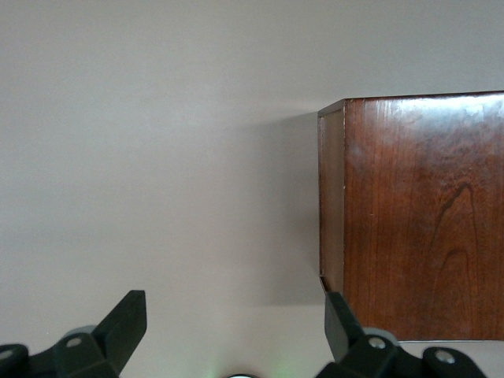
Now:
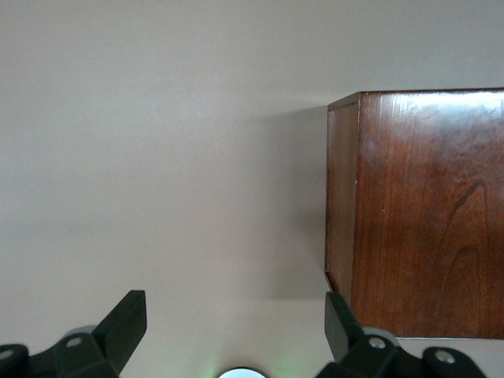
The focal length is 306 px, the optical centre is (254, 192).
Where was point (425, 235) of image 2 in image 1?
[414, 238]
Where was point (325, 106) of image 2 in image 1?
[315, 113]
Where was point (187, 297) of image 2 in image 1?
[183, 305]
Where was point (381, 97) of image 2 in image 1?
[365, 103]
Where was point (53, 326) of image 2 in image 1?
[50, 337]
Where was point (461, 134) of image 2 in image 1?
[446, 138]
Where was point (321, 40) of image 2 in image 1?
[309, 48]
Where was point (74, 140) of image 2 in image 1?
[69, 152]
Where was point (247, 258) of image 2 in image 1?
[243, 265]
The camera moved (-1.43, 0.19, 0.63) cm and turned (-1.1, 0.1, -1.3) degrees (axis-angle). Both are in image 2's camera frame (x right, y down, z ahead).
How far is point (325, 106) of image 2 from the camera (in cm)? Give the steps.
Match in image 1: (315, 113)
Lens distortion: small
Corrected for the turn = (315, 113) rotated by (1.1, -0.1, 1.3) degrees = (317, 108)
Disparity in x = 317 - 325 = -8 px, too small to triangulate
Depth ≈ 57.8 cm
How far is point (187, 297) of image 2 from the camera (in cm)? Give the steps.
Match in image 1: (183, 305)
Lens distortion: small
Corrected for the turn = (183, 305) rotated by (1.1, -0.1, 1.3) degrees = (180, 297)
Disparity in x = 180 - 187 = -7 px, too small to triangulate
Depth ≈ 67.3 cm
